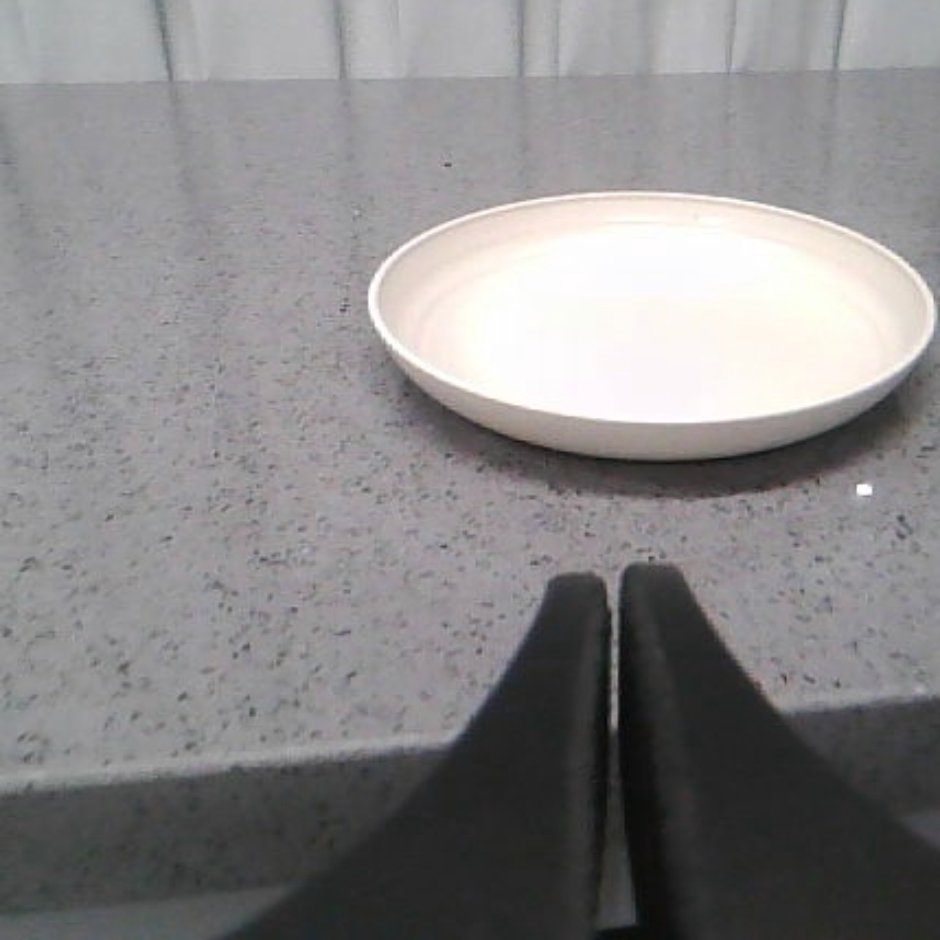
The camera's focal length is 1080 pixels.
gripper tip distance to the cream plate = 28.4 cm
